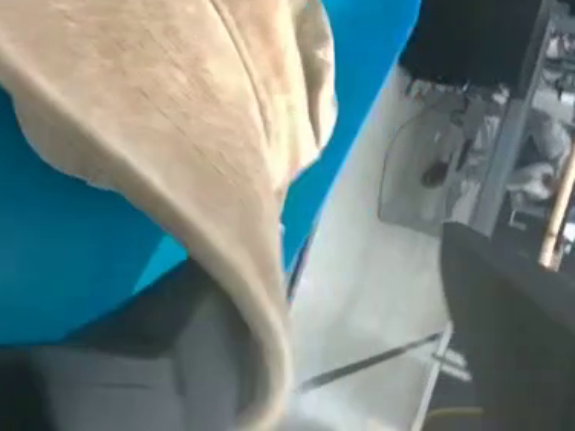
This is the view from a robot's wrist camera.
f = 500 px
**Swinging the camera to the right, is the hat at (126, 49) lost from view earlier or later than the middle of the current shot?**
earlier

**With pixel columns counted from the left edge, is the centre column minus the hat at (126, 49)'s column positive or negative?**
positive

